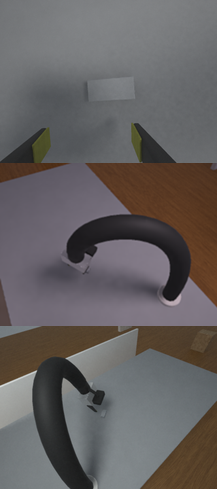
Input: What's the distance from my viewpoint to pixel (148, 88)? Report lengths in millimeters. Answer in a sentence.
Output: Pixel (148, 88) sits about 158 mm away.
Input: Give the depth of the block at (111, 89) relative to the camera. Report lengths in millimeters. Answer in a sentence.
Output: I'd estimate 148 mm.
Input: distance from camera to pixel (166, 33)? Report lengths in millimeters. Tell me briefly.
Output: Approximately 156 mm.
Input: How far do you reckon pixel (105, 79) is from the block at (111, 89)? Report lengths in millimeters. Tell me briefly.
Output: roughly 11 mm
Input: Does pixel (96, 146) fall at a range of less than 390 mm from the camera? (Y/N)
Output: Y.
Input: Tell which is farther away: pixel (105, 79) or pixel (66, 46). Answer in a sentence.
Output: Pixel (66, 46) is deeper.
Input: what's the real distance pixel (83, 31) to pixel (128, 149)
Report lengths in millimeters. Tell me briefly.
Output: Roughly 149 mm in a straight line.
